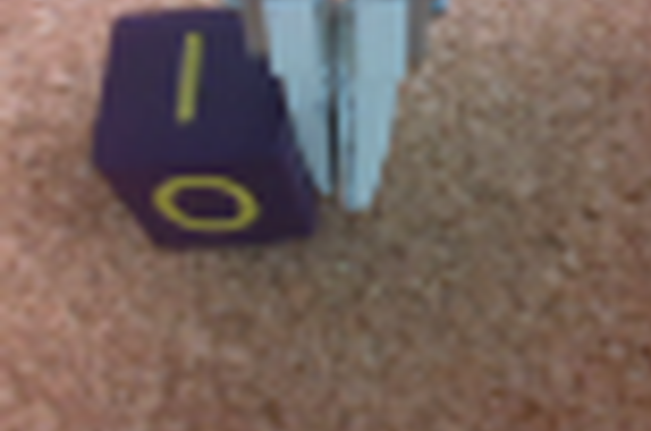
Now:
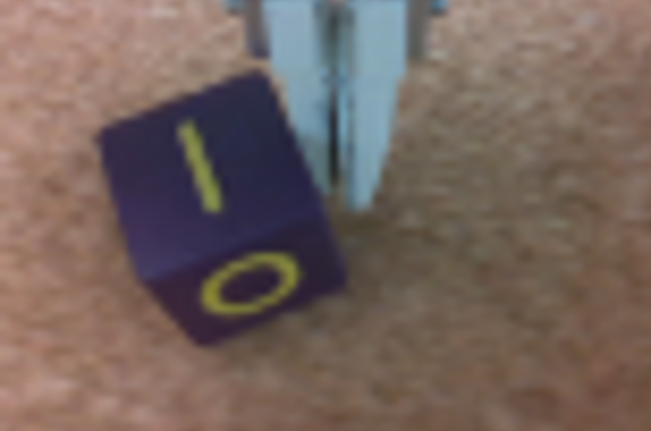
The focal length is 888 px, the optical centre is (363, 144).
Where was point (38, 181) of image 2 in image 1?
out of view
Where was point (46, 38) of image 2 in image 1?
out of view
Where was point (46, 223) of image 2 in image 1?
out of view
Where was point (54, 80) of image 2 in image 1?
out of view
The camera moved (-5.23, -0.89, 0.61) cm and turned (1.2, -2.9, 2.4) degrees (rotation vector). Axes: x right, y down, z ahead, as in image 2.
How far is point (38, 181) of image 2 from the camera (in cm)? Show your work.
In image 1: out of view, so can't triangulate
Depth ≈ 20.5 cm
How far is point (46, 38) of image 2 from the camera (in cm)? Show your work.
In image 1: out of view, so can't triangulate
Depth ≈ 22.8 cm
